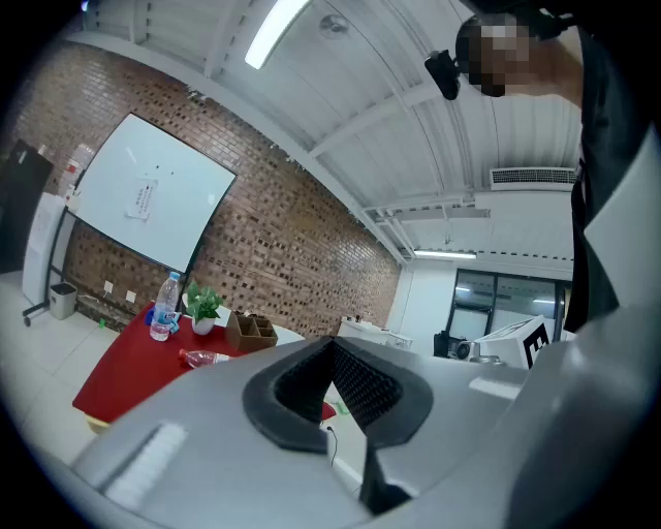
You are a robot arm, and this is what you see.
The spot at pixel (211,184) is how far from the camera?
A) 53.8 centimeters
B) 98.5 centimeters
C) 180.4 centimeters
B) 98.5 centimeters

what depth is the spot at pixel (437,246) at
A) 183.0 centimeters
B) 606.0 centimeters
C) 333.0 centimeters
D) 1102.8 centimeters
C) 333.0 centimeters

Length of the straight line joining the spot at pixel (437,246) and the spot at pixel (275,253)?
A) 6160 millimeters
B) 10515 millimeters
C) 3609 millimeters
C) 3609 millimeters

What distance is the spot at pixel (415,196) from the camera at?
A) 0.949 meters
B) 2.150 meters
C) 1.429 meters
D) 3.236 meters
B) 2.150 meters

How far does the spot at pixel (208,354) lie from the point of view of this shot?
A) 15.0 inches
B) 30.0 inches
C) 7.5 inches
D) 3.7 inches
A) 15.0 inches

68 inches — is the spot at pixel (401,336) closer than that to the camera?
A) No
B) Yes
A) No

